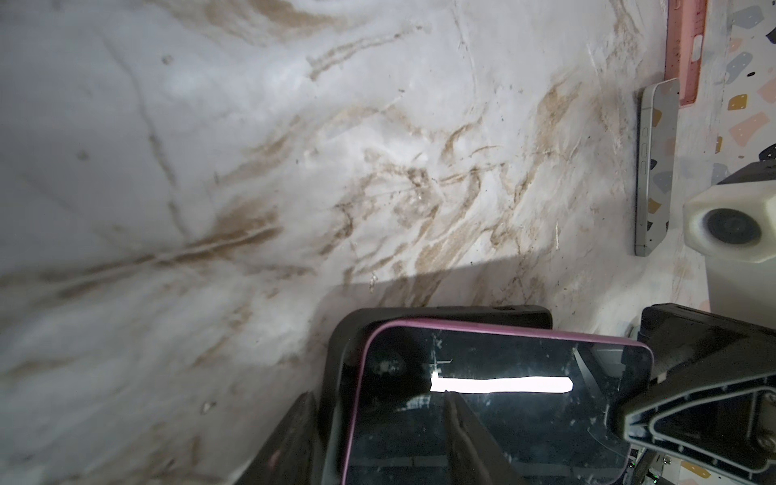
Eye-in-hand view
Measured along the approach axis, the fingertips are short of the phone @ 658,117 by 8 in.
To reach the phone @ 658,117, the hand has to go right.
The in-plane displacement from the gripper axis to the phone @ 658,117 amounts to 10 in right and 3 in up.
